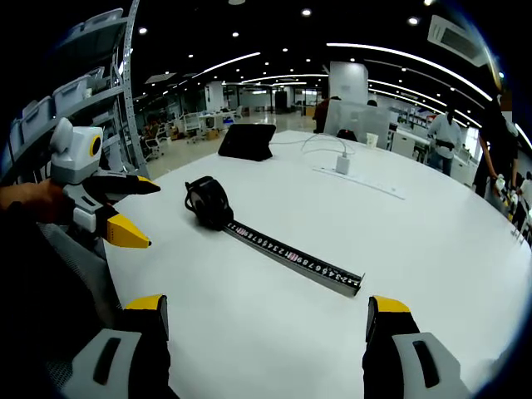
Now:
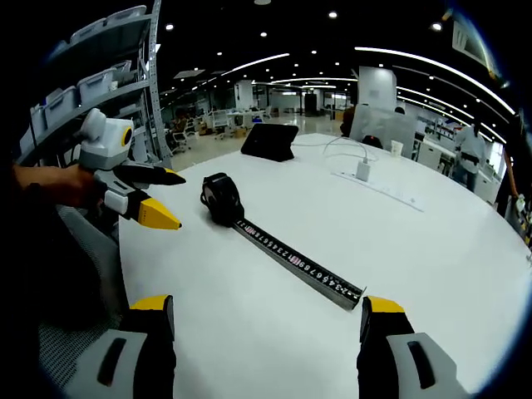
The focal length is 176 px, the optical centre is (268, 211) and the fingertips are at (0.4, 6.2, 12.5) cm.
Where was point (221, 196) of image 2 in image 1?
[209, 200]
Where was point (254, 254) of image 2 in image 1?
[248, 255]
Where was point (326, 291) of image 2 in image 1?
[326, 282]
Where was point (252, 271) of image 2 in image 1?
[246, 271]
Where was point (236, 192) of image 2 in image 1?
[224, 195]
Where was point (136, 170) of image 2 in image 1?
[110, 180]
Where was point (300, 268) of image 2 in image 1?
[298, 263]
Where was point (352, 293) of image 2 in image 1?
[352, 281]
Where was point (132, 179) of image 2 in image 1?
[106, 191]
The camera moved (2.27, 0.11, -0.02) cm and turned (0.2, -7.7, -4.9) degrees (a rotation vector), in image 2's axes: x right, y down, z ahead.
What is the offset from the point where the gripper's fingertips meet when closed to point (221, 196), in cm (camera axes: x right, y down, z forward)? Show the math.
Same point in image 1: (209, 200)
Lens distortion: small
Corrected for the turn = (209, 200) rotated by (-0.2, 7.7, 4.9) degrees = (235, 197)
Shift in x = 235 − 221 = 14 px
Pixels from centre = 235 − 268 = -33 px
Depth = (focal length × move right − pixels from centre × move ahead) / shift = (176 × 2.27 − (-33) × (-0.02)) / 14 = (399.52 − 0.66) / 14 = 398.86 / 14 = 28.5 cm
Right of the camera = (x − centre x) × depth / focal length = (221 − 268) × 28.5 / 176 = -7.6 cm
Down from the camera = (y − centre y) × depth / focal length = (196 − 211) × 28.5 / 176 = -2.4 cm
Offset = (right, down, depth) − fingertips = (-7.6, -2.4, 28.5) − (0.4, 6.2, 12.5) = (-8.0, -8.6, 16.0) cm
Would closing now pinch that exact spot? no
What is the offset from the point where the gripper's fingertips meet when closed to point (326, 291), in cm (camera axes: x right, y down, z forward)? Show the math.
Same point in image 1: (326, 282)
Lens distortion: significant, but it mostly cancels in the depth
Corrected for the turn = (326, 282) rotated by (-0.2, 7.7, 4.9) degrees = (347, 293)
Shift in x = 347 − 326 = 21 px
Pixels from centre = 347 − 268 = 79 px
Depth = (focal length × move right − pixels from centre × move ahead) / shift = (176 × 2.27 − 79 × (-0.02)) / 21 = (399.52 − (-1.58)) / 21 = 401.1 / 21 = 19.1 cm
Right of the camera ≈ 7.1 cm
Down from the camera ≈ 9.8 cm
Offset = (right, down, depth) − fingertips = (7.1, 9.8, 19.1) − (0.4, 6.2, 12.5) = (6.7, 3.6, 6.6) cm
Would closing now pinch that exact spot? no
